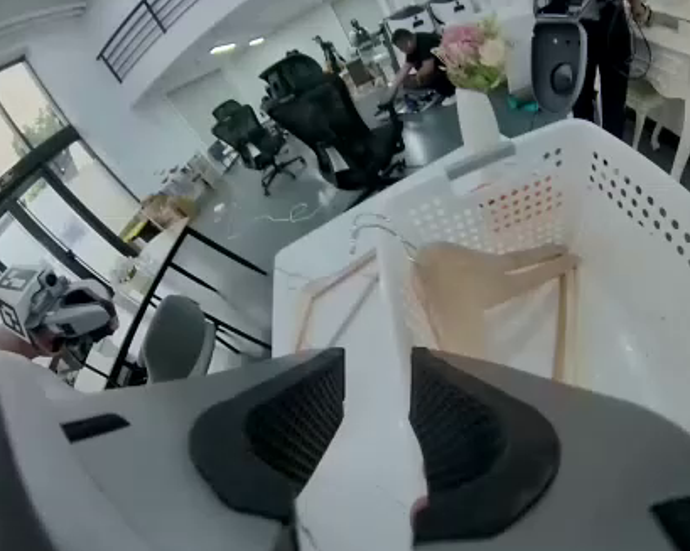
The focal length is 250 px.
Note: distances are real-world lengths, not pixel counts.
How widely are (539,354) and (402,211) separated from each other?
0.259 metres

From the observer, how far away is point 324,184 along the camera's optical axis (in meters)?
2.414

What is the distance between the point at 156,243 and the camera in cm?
160.4

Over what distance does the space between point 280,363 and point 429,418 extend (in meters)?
0.060

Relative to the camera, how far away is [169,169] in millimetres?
4345

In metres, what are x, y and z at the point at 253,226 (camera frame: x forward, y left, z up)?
(2.672, 0.986, 0.501)

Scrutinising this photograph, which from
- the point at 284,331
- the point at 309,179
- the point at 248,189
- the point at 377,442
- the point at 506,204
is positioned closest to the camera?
the point at 506,204

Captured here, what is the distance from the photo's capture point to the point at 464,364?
0.292 feet

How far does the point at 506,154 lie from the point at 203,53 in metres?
5.835

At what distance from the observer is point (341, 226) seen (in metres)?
0.639

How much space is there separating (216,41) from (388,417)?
227.45 inches

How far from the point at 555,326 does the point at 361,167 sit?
1.280 metres

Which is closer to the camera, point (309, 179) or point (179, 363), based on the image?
point (179, 363)

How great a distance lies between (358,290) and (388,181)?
1.365m

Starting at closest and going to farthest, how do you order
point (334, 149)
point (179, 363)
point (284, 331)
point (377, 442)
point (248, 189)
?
point (377, 442)
point (284, 331)
point (179, 363)
point (334, 149)
point (248, 189)

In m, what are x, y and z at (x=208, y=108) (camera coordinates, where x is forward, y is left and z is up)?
(4.614, 3.151, 3.512)

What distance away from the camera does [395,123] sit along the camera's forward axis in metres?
1.305

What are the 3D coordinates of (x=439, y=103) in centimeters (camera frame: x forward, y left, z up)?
(226.7, -101.7, 187.3)

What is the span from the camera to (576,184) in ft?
0.709

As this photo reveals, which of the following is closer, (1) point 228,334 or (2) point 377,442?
(2) point 377,442

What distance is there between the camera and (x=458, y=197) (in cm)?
25.4

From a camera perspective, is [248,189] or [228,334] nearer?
[228,334]

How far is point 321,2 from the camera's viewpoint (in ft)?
10.807
